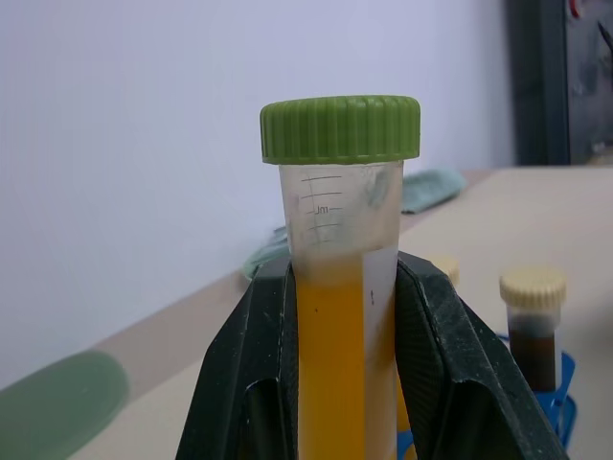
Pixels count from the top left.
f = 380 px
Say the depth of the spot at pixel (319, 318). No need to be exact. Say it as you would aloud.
eight centimetres

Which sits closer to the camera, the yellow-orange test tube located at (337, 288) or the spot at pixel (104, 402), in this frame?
the yellow-orange test tube located at (337, 288)

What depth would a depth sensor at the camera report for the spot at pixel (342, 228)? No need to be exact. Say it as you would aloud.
seven centimetres

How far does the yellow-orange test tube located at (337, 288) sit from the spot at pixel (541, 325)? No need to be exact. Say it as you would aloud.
nineteen centimetres

